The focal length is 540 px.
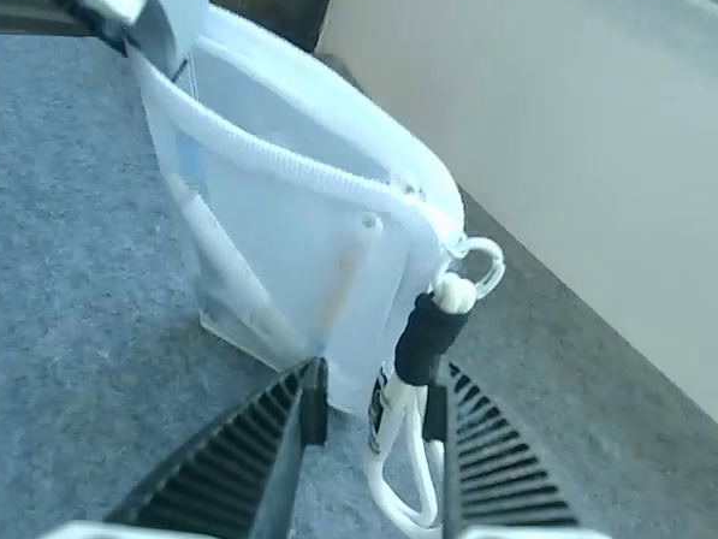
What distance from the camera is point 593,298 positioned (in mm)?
497

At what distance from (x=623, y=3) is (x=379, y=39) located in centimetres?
29.8

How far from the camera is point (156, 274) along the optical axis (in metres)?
0.355

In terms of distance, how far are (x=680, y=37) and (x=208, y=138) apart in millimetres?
393

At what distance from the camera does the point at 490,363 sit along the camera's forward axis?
39.8cm

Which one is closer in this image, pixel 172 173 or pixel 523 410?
pixel 172 173

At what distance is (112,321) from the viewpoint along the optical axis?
318 millimetres

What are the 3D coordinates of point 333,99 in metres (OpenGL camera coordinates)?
(-0.008, 0.054, -0.173)

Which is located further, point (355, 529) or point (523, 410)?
point (523, 410)

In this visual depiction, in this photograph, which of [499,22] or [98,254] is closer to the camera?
[98,254]

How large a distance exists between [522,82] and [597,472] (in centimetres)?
34.8

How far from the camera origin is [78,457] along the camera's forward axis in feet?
0.847

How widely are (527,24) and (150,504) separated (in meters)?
0.526

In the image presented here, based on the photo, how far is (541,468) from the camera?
9.0 centimetres

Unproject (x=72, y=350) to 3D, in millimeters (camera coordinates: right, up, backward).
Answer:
(-154, -44, -297)

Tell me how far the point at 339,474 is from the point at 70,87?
15.86 inches

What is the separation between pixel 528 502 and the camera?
83 mm

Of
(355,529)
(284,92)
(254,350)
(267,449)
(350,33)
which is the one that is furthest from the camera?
(350,33)

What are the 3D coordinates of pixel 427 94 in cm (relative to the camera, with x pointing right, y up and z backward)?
(7.7, 19.7, -60.9)

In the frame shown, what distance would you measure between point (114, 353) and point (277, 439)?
23.6 cm

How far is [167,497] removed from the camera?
3.24 inches

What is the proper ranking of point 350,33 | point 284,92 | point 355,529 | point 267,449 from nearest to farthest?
point 267,449 < point 284,92 < point 355,529 < point 350,33

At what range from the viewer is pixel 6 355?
0.924ft
